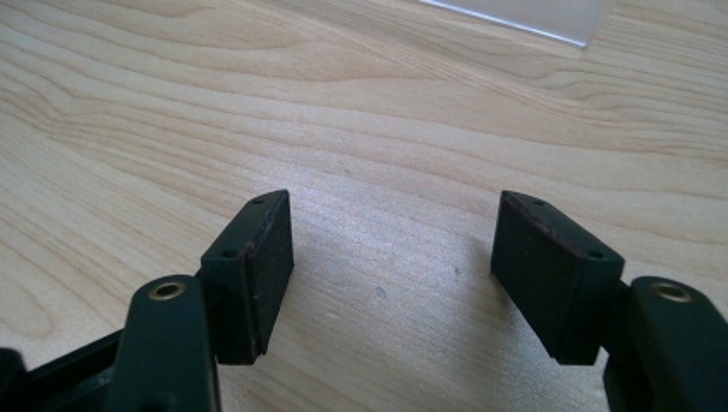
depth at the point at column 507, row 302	11 centimetres.
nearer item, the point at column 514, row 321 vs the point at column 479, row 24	The point at column 514, row 321.
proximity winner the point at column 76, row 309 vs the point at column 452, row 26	The point at column 76, row 309.
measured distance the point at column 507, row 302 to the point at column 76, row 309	12 centimetres.
